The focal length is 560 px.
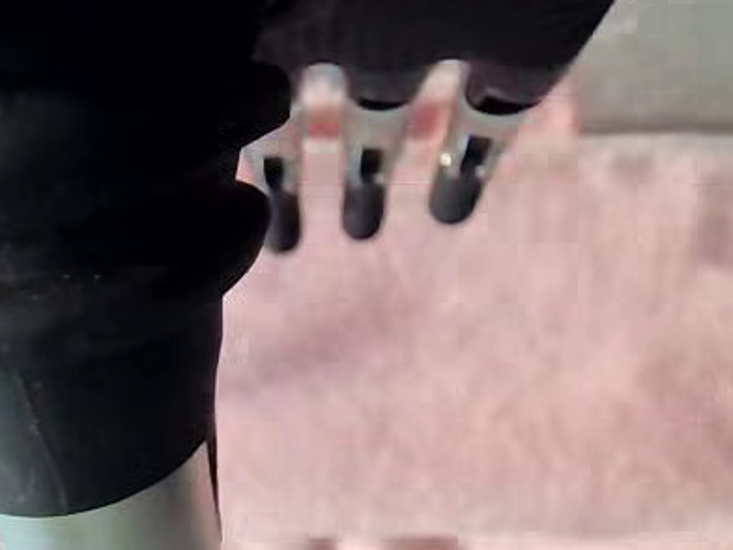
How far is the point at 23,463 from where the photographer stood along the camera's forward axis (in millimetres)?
59

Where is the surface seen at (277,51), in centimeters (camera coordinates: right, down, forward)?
(-1.2, -3.1, 7.8)

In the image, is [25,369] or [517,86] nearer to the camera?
[25,369]

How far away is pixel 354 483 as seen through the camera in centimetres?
24.7

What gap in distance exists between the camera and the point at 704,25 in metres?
0.228

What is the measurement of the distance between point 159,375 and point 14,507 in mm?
25

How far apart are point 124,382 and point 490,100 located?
0.081 m

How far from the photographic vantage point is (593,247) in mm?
263

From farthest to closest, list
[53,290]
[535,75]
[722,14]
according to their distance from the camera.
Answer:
[722,14]
[535,75]
[53,290]

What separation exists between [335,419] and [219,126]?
20.4 centimetres

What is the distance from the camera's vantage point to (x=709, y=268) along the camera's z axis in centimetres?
27.7

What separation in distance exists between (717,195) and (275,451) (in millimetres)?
224

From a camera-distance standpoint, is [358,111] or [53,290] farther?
[358,111]

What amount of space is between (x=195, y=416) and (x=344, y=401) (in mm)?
178

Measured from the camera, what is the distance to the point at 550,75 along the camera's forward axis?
9.7 centimetres

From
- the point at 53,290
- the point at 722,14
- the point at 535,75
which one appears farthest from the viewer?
the point at 722,14

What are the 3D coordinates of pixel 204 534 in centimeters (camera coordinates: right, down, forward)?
(-2.4, 3.9, 8.1)

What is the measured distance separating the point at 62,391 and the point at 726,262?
0.978ft

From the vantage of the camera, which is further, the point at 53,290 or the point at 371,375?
the point at 371,375

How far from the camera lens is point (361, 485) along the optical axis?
24.8cm

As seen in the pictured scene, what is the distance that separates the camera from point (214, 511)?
0.084m

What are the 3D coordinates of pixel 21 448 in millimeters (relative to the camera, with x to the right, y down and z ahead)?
(-37, 19, 58)

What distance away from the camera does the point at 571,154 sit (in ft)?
0.810
